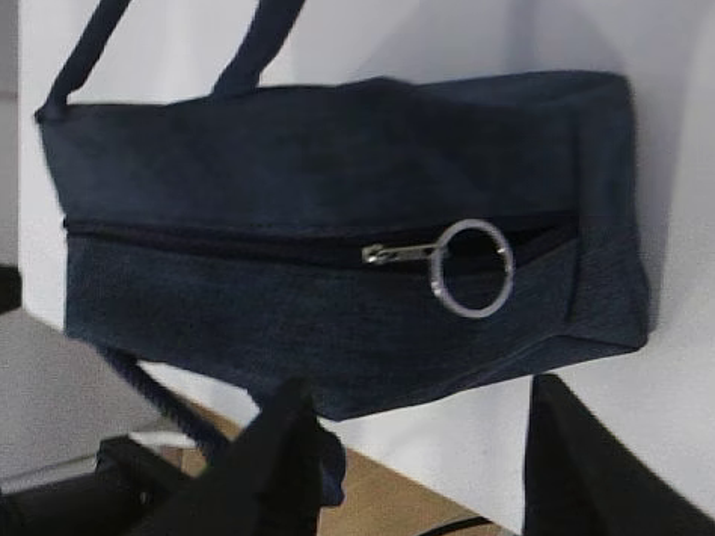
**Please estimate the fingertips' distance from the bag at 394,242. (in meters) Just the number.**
0.115

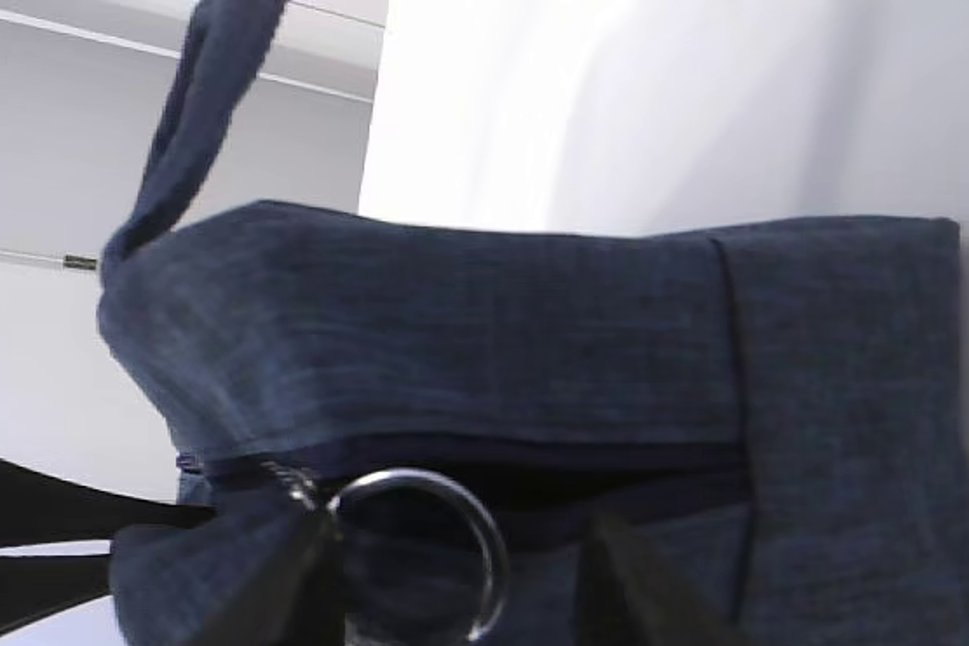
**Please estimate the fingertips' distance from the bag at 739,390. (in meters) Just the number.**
0.068

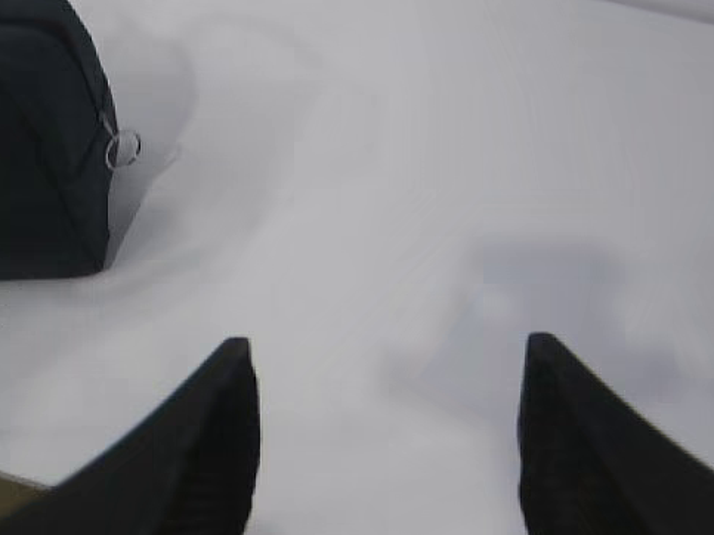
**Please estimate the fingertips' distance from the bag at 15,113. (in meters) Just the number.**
0.331

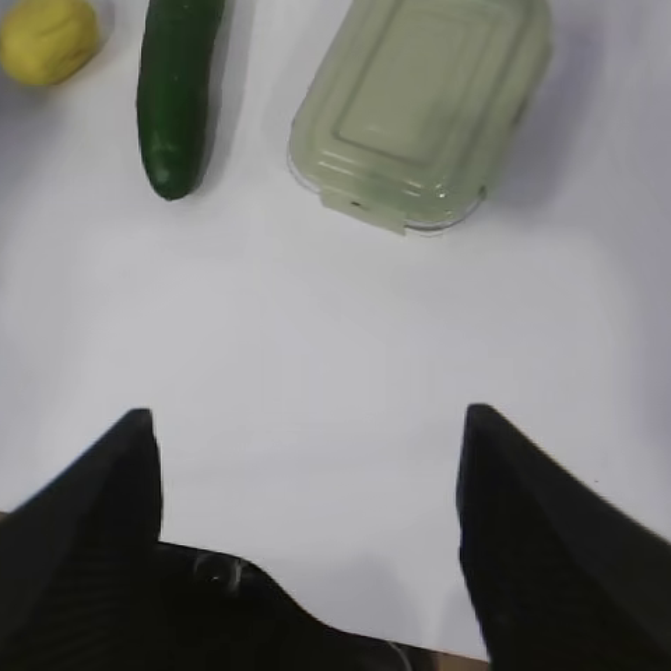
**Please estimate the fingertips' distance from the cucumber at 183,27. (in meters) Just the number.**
0.339

